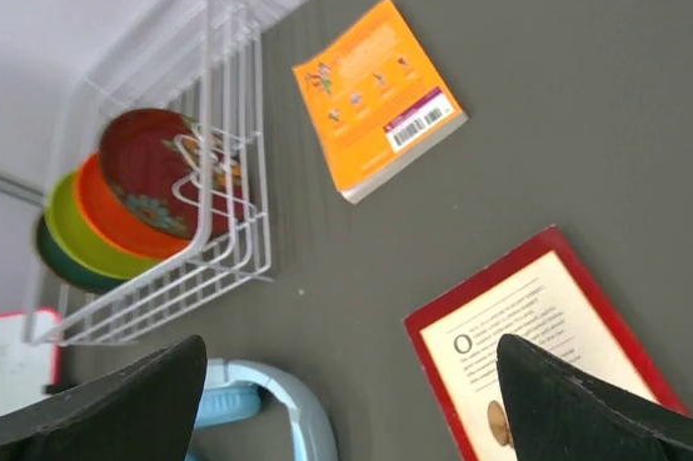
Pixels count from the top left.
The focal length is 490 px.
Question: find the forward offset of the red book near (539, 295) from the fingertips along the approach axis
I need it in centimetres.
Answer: 11.7 centimetres from the fingertips.

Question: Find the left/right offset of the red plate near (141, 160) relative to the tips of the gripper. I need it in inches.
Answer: Estimate: 8.5 inches left.

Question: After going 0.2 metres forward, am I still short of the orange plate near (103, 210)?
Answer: Yes.

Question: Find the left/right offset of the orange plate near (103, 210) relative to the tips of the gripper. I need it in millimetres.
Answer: Probably 261 millimetres left.

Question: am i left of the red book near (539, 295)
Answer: Yes.

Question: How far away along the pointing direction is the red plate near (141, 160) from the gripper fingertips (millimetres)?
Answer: It's 325 millimetres.

